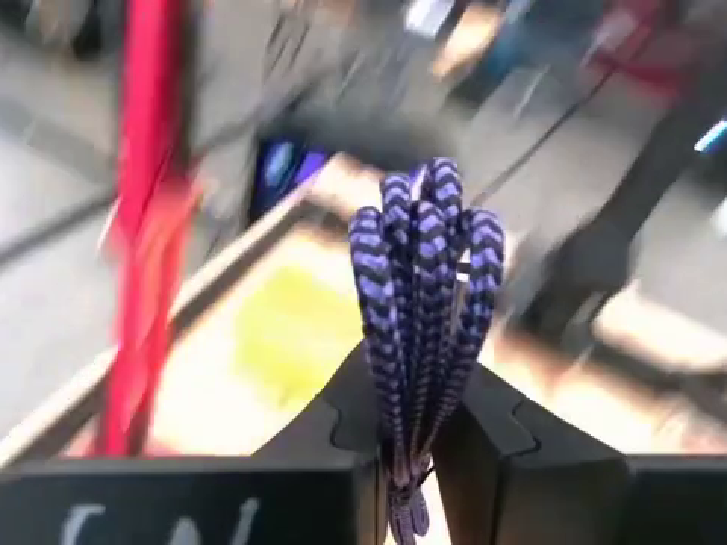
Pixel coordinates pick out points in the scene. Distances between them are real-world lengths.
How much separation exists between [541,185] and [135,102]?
2.941 meters

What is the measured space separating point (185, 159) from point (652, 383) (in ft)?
2.080

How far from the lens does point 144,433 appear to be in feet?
0.935

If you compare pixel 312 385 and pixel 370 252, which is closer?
pixel 370 252

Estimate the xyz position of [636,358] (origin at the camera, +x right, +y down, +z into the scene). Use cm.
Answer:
(35.5, 11.1, 63.0)

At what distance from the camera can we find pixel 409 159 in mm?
1261

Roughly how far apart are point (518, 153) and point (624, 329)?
8.430ft

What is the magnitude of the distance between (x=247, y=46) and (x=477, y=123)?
162.1cm

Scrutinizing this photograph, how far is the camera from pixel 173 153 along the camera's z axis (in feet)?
0.641

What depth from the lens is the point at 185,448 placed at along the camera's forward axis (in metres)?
0.429

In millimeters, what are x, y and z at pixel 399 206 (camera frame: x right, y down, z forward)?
(5, -9, 71)

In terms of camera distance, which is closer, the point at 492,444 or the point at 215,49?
the point at 492,444

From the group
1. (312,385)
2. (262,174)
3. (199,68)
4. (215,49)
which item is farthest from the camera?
(215,49)

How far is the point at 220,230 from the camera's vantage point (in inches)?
75.65

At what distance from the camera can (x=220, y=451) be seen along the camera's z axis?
436mm

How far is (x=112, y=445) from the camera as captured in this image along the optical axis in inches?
10.73

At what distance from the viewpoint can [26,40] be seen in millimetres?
2511
